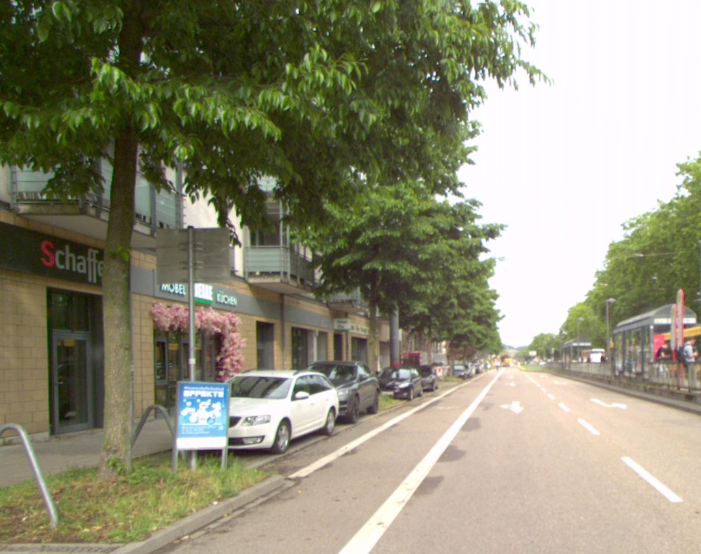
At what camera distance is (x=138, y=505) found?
23.0ft

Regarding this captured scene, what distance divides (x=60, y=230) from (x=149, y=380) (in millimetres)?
4347

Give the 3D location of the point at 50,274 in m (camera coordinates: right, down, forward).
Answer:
(-5.38, 0.09, 13.36)

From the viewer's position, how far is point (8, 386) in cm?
1241

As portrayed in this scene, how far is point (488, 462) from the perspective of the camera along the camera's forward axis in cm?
937

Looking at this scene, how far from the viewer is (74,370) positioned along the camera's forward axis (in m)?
16.0

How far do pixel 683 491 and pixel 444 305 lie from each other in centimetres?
3372

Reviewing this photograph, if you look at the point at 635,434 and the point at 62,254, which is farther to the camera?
the point at 62,254

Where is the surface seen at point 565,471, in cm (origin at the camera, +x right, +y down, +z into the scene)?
(320, 288, 809)

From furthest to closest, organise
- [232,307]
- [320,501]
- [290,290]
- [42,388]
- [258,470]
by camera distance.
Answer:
1. [290,290]
2. [232,307]
3. [42,388]
4. [258,470]
5. [320,501]

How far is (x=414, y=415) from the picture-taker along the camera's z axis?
18856mm

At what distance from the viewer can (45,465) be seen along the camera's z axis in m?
10.7

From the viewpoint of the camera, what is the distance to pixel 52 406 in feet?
45.5

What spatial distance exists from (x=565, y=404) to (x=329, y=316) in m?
13.8

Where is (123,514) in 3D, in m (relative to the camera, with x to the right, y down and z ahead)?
(-2.23, 2.48, 6.65)

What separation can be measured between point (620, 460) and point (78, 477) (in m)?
8.11

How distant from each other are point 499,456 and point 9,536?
22.1 feet

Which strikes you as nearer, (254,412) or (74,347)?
(254,412)

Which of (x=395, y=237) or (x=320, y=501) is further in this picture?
(x=395, y=237)

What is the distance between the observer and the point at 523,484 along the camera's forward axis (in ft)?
24.4

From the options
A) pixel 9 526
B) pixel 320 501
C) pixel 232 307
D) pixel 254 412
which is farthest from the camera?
pixel 232 307

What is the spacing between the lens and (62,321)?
14.5 meters

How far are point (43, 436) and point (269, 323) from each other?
10997 mm
